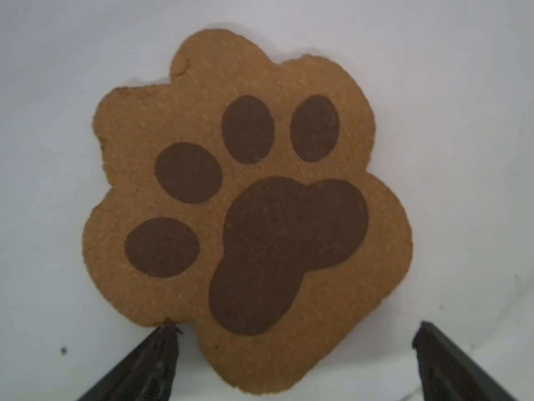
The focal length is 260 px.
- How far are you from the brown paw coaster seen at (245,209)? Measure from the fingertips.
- It's 1.8 inches.
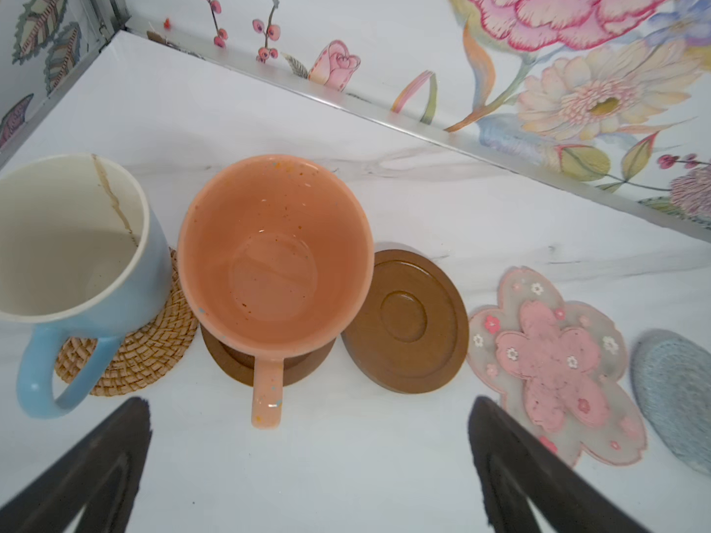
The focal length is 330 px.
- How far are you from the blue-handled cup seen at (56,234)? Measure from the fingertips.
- It's 7.5 inches.
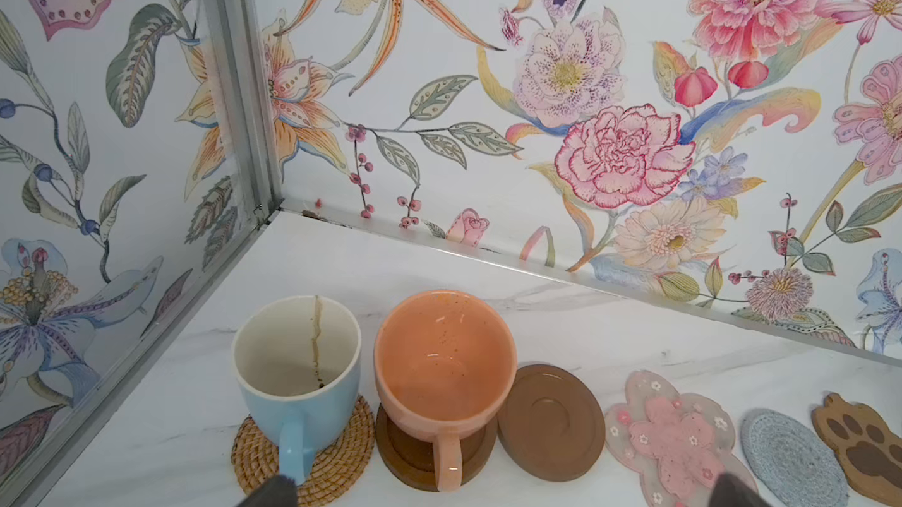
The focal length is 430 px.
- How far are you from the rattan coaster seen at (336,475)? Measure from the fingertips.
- It's 11.9 inches.
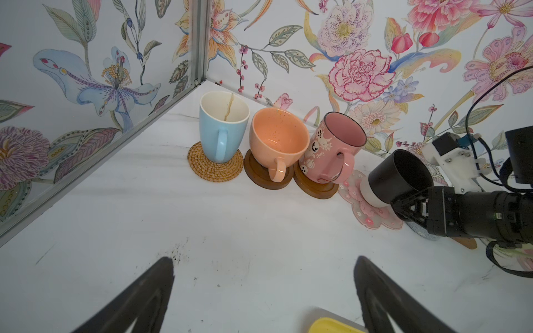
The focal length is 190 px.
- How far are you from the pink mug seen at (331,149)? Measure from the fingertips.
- It's 10.9 inches.
